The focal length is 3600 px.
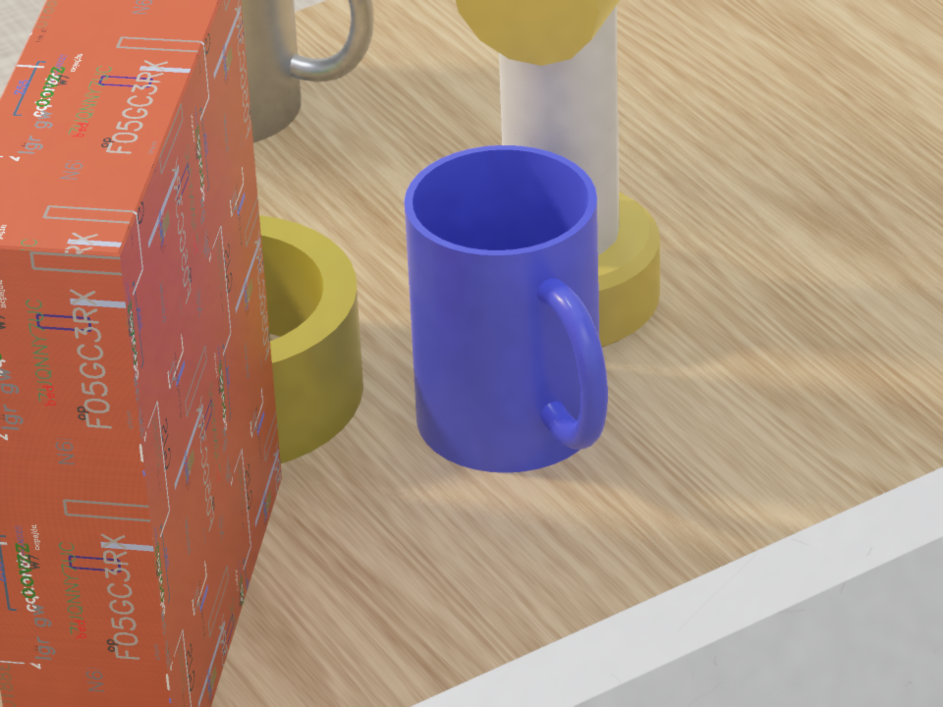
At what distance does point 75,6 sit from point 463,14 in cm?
18.9

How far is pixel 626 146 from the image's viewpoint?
5.000 ft

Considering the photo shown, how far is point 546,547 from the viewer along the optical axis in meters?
1.32

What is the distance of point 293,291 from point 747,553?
218 mm

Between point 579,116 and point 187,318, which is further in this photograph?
point 579,116

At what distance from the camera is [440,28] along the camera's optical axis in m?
1.60

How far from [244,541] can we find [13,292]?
22.2 cm

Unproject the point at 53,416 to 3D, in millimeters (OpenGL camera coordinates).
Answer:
(-130, -20, -1124)

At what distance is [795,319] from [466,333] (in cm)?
16.8

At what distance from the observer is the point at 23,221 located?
3.597 feet

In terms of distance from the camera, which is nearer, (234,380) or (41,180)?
(41,180)

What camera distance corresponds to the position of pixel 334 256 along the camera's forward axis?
138.5cm

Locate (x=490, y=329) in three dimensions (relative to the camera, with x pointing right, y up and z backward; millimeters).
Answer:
(7, 9, -1313)

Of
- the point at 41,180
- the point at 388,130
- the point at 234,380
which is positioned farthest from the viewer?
the point at 388,130

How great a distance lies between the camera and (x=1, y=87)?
9.234 ft

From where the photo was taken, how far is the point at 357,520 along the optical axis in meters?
1.33

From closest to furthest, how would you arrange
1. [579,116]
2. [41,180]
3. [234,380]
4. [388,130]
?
[41,180], [234,380], [579,116], [388,130]

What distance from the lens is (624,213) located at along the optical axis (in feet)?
4.67

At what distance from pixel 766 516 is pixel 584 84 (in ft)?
0.58

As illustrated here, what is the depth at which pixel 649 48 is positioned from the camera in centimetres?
158.5

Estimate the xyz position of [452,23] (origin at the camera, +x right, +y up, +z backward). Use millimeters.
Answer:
(-9, 147, -1607)

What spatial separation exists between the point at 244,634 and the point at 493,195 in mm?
197
